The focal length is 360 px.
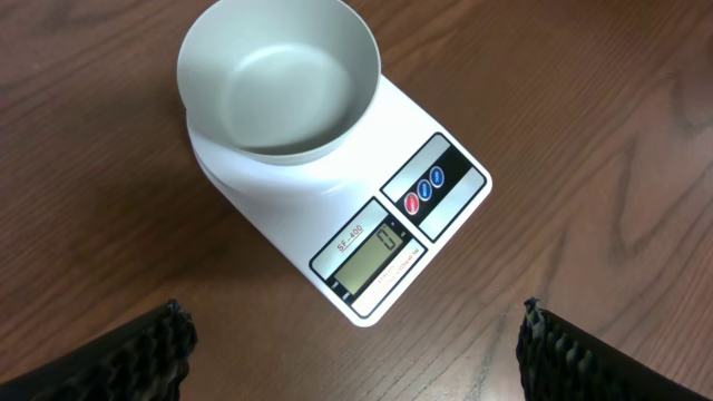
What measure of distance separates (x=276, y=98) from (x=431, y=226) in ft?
0.471

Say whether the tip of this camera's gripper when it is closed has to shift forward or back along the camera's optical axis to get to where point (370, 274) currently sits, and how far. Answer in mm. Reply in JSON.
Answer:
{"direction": "forward", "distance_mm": 155}

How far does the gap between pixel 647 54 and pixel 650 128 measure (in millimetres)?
81

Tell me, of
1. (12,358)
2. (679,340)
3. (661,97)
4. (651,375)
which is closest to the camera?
(651,375)

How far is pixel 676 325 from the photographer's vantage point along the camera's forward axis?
0.902ft

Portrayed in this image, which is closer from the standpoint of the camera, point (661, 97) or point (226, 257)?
point (226, 257)

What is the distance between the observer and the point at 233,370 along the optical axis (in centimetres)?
24.3

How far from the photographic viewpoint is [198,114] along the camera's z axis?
21.0 centimetres

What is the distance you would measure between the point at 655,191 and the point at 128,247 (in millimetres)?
424

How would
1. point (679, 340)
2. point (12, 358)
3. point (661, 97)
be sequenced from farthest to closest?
point (661, 97) → point (679, 340) → point (12, 358)

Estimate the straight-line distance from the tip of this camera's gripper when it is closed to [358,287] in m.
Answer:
0.154

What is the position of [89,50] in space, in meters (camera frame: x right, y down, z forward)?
(-0.227, -0.126, 0.300)

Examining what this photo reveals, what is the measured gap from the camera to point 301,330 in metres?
0.253

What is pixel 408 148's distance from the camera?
0.897ft

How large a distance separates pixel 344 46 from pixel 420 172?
0.104 metres

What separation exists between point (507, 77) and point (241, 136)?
23.7 centimetres

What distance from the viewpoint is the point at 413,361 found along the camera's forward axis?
253 mm

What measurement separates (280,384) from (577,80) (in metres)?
0.356

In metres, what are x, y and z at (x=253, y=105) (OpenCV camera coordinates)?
(-0.074, -0.066, 0.252)

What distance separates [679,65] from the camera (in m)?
0.344

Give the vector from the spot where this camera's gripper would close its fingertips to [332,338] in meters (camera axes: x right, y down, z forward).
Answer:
(-0.018, 0.063, 0.158)

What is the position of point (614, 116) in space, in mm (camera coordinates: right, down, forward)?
(229, -76, 322)

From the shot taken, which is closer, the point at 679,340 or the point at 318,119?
the point at 318,119

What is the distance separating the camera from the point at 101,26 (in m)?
0.307

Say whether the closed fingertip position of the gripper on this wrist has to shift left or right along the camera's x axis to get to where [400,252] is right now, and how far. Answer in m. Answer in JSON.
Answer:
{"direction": "right", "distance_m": 0.030}

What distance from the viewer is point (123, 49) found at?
11.90 inches

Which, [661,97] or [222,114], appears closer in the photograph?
[222,114]
